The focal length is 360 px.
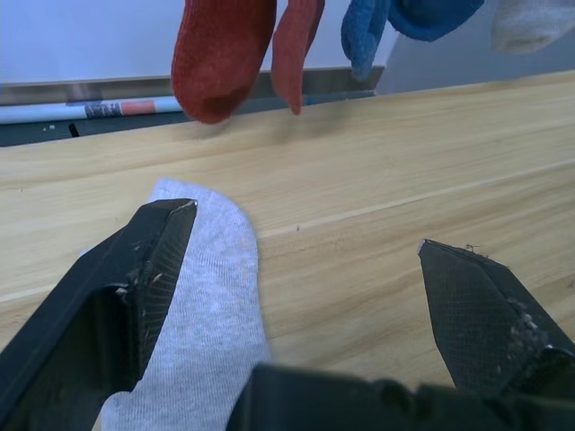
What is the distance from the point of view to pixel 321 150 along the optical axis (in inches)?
11.05

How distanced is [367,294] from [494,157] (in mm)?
168

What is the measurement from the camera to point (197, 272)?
203 millimetres

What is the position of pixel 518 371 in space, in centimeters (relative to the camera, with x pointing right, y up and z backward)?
(4.3, -2.9, -6.5)

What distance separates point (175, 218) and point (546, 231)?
26.5 cm

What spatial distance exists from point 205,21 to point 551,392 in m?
0.209

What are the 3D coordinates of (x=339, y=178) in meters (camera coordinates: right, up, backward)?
(0.039, 0.028, -0.266)

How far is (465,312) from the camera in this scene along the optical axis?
3.17 inches

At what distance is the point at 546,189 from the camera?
0.874ft

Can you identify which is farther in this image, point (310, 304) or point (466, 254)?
point (310, 304)

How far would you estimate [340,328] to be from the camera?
203 mm

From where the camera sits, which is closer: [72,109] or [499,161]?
[499,161]

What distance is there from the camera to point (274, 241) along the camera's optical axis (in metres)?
0.229

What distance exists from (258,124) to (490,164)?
0.190 meters

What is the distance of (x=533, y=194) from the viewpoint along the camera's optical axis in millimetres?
264

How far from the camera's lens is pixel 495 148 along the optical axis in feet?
0.952

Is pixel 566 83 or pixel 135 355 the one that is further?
pixel 566 83
